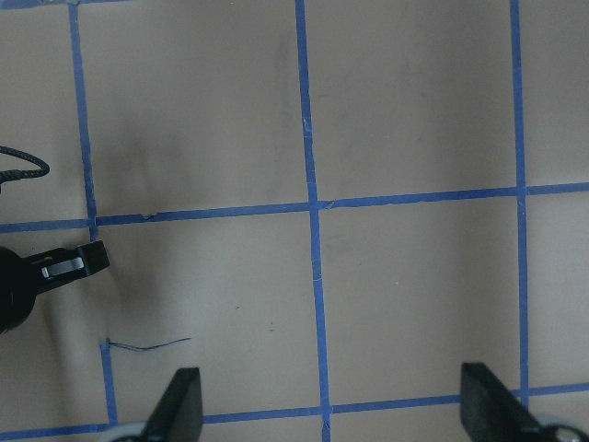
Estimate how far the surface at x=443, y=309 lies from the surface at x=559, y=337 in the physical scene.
0.145 m.

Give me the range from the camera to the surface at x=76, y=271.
0.377 m.

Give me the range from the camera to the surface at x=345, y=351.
0.495 m.

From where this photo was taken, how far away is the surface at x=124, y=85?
0.460 m.

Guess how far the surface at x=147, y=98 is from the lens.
0.462 m.

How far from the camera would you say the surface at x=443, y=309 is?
0.495 m.

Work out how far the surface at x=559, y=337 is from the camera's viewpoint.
0.502 m.

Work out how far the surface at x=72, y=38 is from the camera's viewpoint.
0.454 m.

